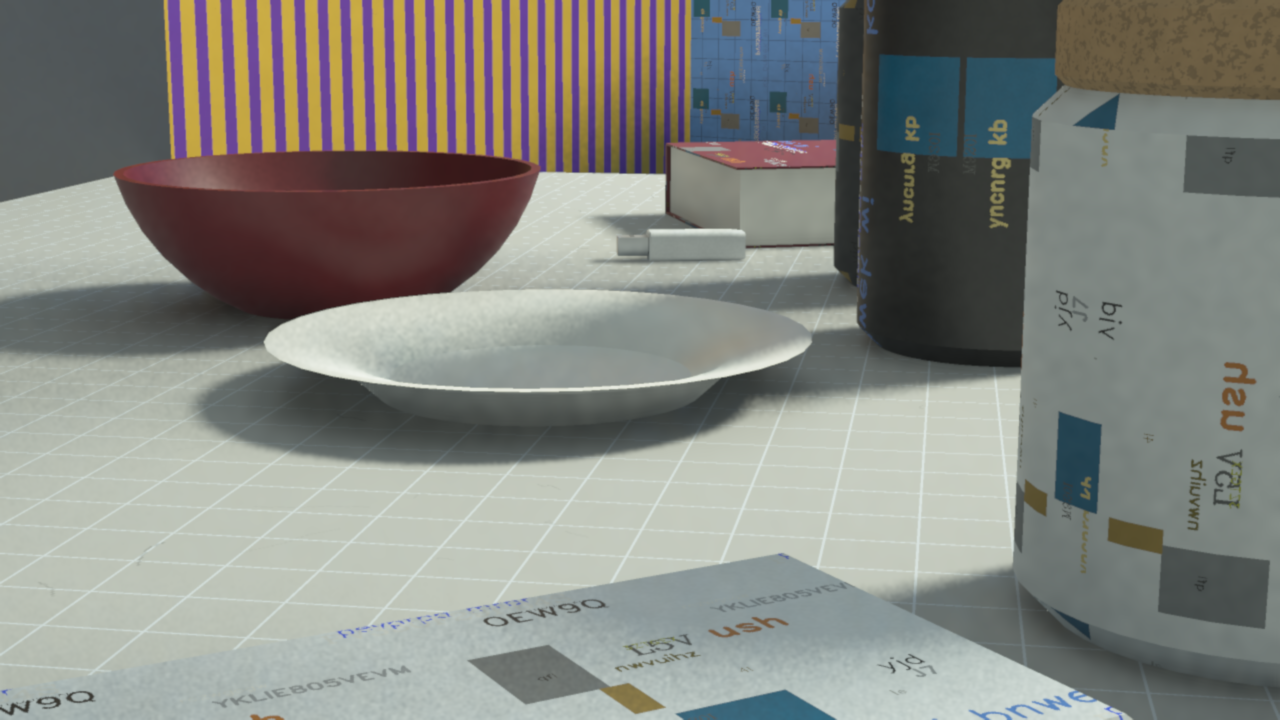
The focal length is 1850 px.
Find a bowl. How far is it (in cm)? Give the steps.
Location: (327, 230)
Endpoints: (148, 238), (512, 230)
Span in pixels = √((512 − 148)² + (238 − 230)²) = 364 px
Actual span ≈ 11.4 cm
Depth = focal length × actual span / span in pixels = 1850 × 11.4 / 364 = 57.9 cm
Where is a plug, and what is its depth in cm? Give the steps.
Location: (684, 245)
Endpoints: (616, 245), (745, 245)
Span in pixels = 745 − 616 = 129 px
Actual span ≈ 5.0 cm
Depth = focal length × actual span / span in pixels = 1850 × 5.0 / 129 = 71.7 cm
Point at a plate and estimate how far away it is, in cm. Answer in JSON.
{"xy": [538, 352], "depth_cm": 51.8}
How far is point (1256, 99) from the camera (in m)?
0.268
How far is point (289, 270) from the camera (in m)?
0.560
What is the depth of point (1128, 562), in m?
0.286
